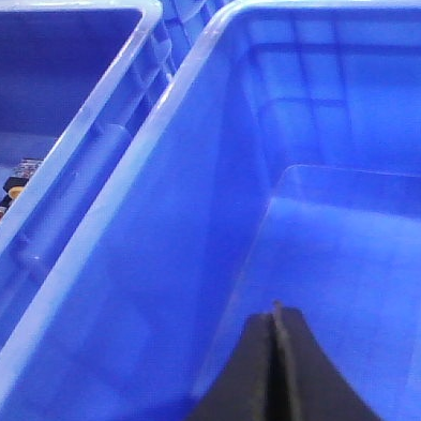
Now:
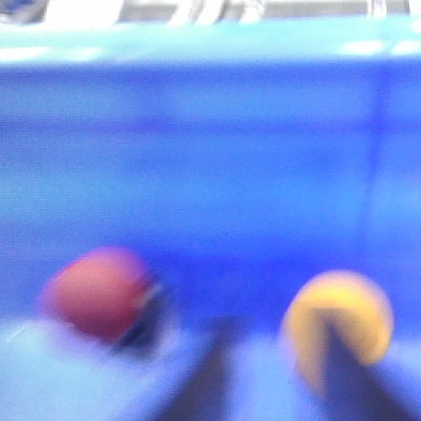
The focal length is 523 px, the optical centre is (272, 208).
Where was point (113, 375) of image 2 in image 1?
out of view
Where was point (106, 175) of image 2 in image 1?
out of view
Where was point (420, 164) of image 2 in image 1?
out of view
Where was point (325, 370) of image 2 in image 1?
on the gripper
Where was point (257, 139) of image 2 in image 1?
out of view
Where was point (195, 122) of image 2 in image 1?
out of view
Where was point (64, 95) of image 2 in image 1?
out of view
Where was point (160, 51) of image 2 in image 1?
out of view
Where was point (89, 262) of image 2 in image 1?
out of view
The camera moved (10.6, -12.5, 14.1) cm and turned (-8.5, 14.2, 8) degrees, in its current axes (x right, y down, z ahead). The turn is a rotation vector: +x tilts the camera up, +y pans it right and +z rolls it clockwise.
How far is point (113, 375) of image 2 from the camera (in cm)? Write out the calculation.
In image 1: out of view, so can't triangulate
Depth ~ 26.2 cm
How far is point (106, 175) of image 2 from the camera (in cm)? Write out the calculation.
In image 1: out of view, so can't triangulate
Depth ~ 20.1 cm
